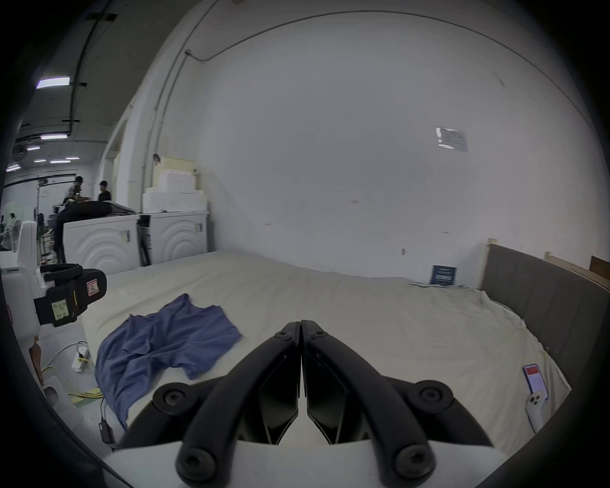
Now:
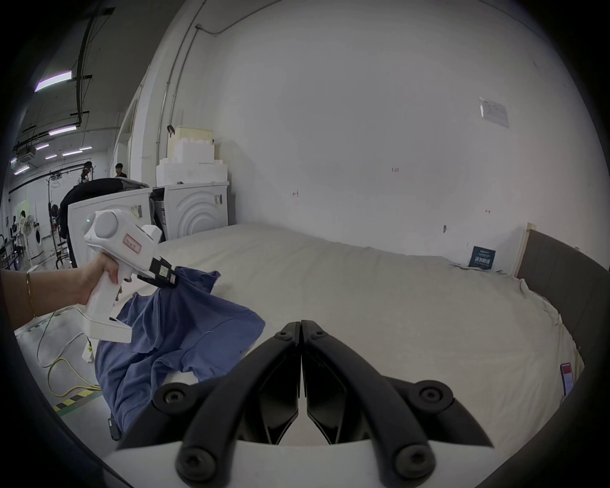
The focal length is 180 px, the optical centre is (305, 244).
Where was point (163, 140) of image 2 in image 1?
[149, 166]
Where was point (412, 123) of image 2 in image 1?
[372, 157]
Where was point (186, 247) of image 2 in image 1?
[169, 271]
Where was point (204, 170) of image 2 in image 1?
[186, 199]
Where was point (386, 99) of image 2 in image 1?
[349, 136]
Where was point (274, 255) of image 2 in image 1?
[246, 280]
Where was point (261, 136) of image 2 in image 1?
[239, 169]
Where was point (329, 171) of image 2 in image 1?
[297, 204]
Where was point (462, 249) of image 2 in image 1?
[421, 269]
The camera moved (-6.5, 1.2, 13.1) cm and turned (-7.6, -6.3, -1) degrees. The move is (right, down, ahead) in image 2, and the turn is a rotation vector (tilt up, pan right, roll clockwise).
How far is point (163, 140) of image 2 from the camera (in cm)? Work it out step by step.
In image 1: (149, 166)
Lens distortion: too large to triangulate
Estimated depth ≈ 131.9 cm
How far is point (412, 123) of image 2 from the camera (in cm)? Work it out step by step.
In image 1: (372, 157)
Lens distortion: too large to triangulate
Estimated depth ≈ 75.3 cm
